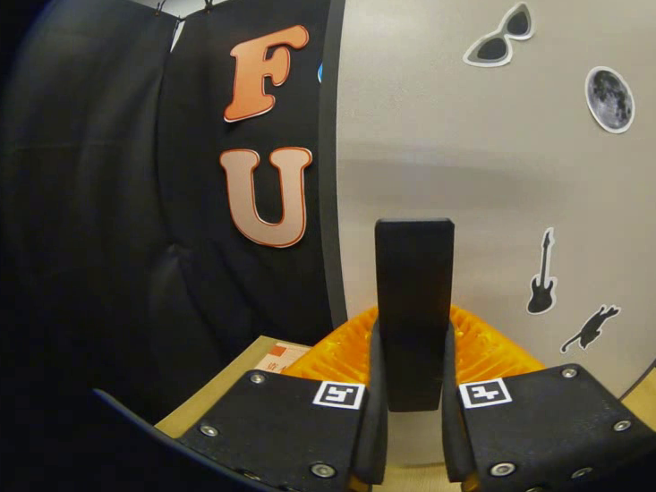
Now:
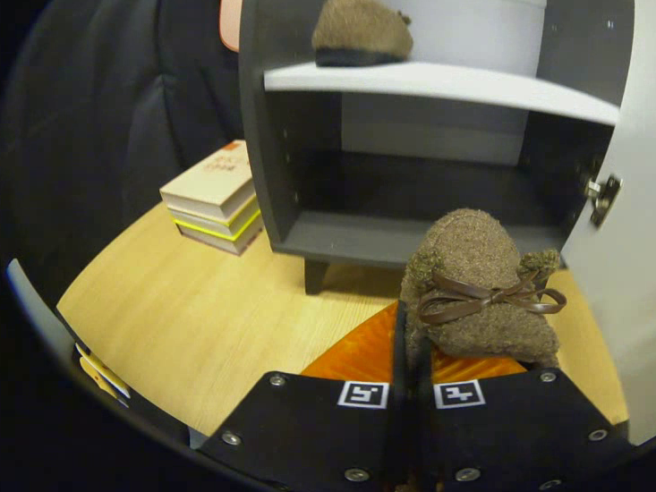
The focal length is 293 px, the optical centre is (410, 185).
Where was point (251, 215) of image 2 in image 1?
hidden
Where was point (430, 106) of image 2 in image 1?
hidden
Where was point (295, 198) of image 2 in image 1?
hidden
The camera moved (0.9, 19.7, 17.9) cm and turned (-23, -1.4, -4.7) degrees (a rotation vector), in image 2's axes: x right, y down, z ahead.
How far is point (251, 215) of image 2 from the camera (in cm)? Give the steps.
Same point in image 1: hidden, so can't triangulate
Depth ≈ 42.0 cm
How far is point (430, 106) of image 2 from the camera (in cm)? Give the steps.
Same point in image 1: hidden, so can't triangulate
Depth ≈ 45.7 cm
